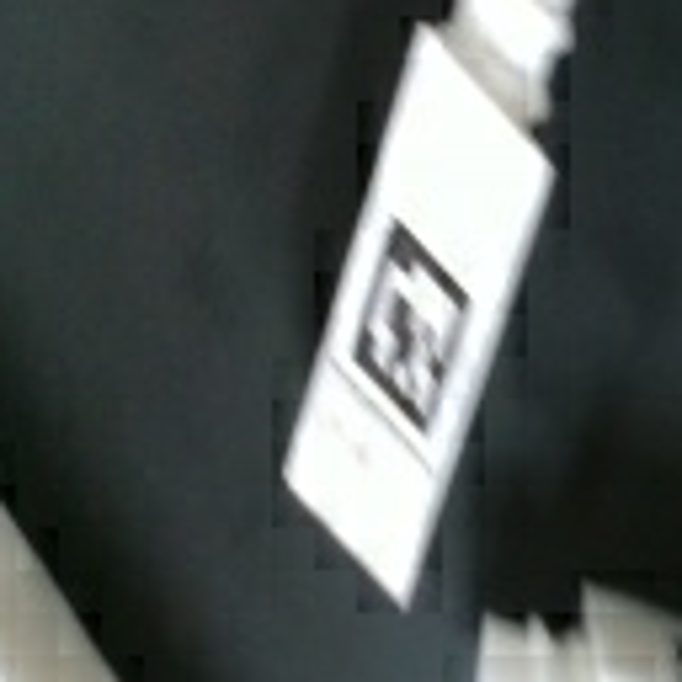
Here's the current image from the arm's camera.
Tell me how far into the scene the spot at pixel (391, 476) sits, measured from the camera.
18.1 cm
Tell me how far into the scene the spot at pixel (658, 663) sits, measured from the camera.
19.0 cm
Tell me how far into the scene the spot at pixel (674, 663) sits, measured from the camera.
19.1 cm
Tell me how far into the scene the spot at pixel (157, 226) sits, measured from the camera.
21.4 cm
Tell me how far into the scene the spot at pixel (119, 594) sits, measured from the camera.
22.6 cm
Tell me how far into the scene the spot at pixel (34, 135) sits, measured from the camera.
21.6 cm
